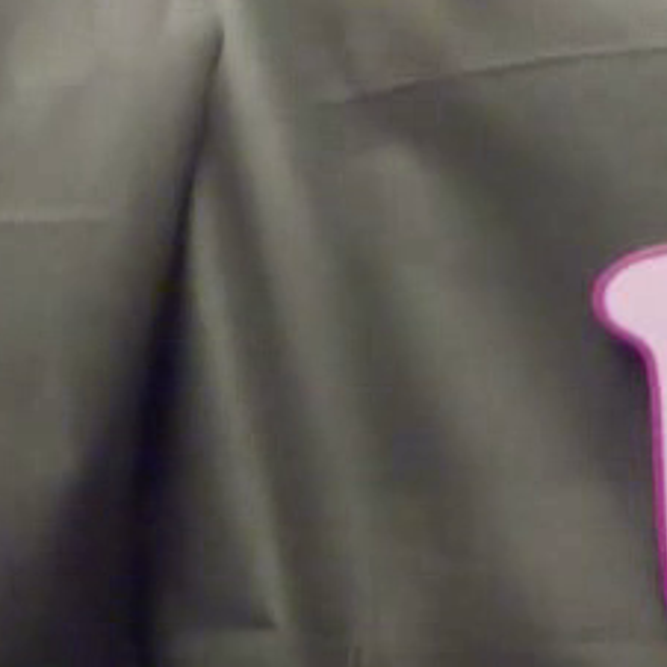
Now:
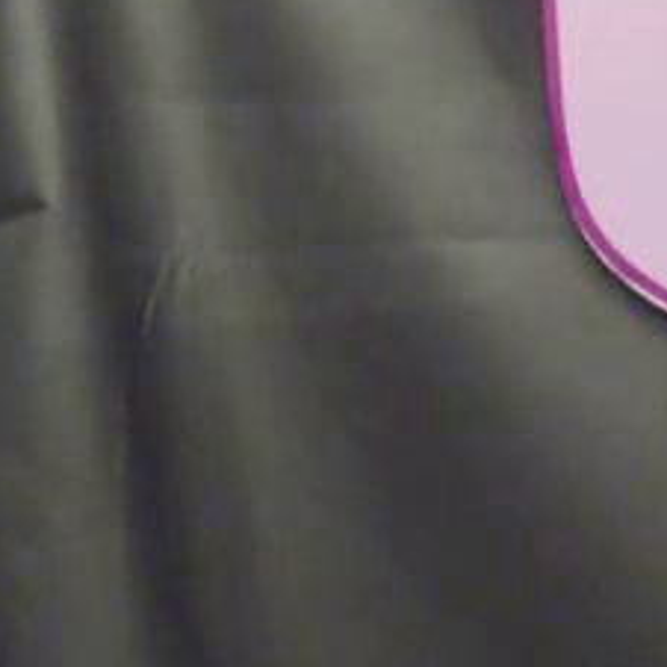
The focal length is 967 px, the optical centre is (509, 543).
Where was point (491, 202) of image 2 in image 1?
[610, 611]
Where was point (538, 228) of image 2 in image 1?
[647, 633]
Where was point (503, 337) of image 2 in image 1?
out of view
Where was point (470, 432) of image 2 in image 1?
out of view
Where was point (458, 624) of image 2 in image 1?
out of view
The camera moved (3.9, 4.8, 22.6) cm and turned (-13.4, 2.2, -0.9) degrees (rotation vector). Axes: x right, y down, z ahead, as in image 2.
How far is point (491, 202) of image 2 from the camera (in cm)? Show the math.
Same point in image 1: (610, 611)
Lens distortion: too large to triangulate
Estimated depth: about 28.9 cm
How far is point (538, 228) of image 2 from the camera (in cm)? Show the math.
Same point in image 1: (647, 633)
Lens distortion: too large to triangulate
Estimated depth: about 29.1 cm
